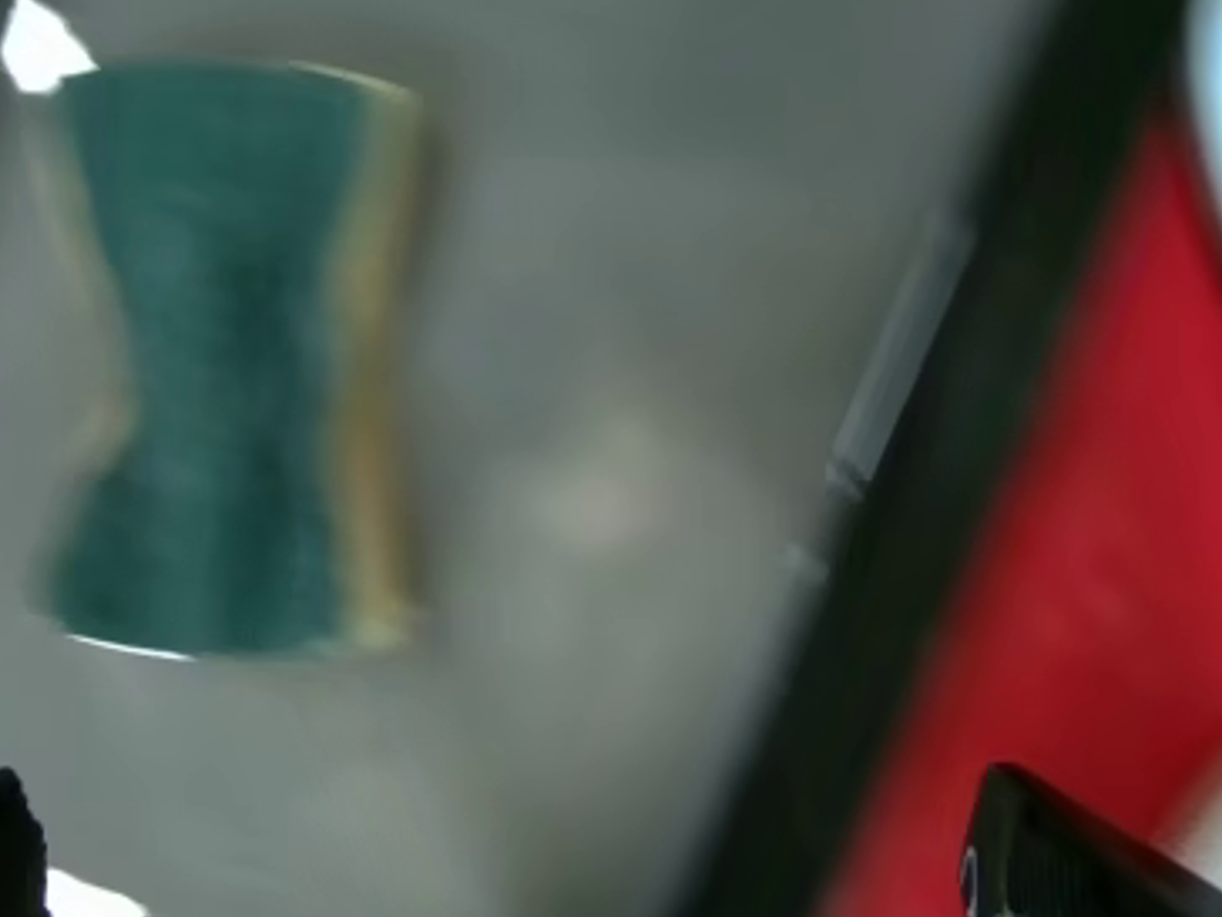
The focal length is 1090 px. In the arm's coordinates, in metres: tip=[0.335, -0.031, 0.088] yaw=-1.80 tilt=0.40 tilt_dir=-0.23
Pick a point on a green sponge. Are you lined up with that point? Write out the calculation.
Green sponge: at (240, 166)
Going straight down, the gripper lands at: (498, 603)
Offset right in the picture: about -0.041 m
Offset up in the picture: about 0.071 m
Picture right, in the arm's axes = (cos(yaw), sin(yaw)) = (cos(-1.80), sin(-1.80)) = (-0.227, -0.974)
Picture up, in the arm's axes = (-sin(yaw), cos(yaw)) = (0.974, -0.227)
Move = offset right * picture right + offset up * picture up = -0.041 * (-0.227, -0.974) + 0.071 * (0.974, -0.227) = (0.078, 0.024) m
New position = tip + move = (0.335, -0.031) + (0.078, 0.024) = (0.413, -0.007) m
Length of the move = sqrt(0.078^2 + 0.024^2) = 0.082 m
Lined up (within 0.02 m)? 0.082 >= 0.02, so no
